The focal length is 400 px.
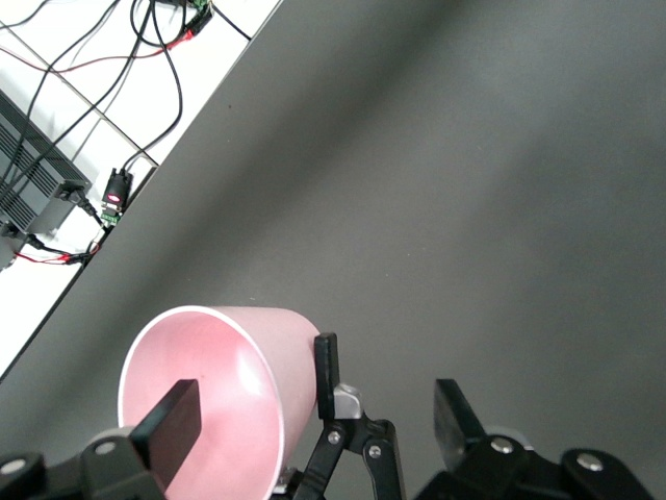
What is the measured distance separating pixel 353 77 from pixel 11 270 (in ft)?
2.170

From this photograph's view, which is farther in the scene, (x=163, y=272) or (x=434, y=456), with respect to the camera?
(x=163, y=272)

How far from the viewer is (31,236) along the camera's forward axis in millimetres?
666

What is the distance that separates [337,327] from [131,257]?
35.1cm

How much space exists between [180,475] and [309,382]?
70 millimetres

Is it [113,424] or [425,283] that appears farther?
[113,424]

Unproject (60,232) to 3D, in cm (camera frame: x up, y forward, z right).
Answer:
(3.1, 66.6, -46.0)

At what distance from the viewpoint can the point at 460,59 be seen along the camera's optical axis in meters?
0.533

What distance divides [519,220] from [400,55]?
10.88 inches

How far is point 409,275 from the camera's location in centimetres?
57.8

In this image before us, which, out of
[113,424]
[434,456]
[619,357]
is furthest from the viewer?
[113,424]

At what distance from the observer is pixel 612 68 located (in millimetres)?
504

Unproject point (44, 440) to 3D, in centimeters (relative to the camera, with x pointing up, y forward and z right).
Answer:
(-34.1, 72.1, -52.8)

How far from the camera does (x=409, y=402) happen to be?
599mm

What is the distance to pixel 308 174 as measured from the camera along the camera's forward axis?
585mm

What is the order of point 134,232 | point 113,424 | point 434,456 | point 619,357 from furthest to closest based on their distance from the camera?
point 113,424
point 134,232
point 434,456
point 619,357

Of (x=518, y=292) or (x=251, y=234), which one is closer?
(x=518, y=292)

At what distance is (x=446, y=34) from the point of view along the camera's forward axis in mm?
532

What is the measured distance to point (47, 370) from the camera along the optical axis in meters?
0.702

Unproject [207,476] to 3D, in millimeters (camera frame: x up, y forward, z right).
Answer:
(-104, 184, -59)

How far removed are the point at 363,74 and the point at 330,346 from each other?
46.3 cm

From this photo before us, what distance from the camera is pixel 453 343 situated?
22.78 inches

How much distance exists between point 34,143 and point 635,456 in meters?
0.990
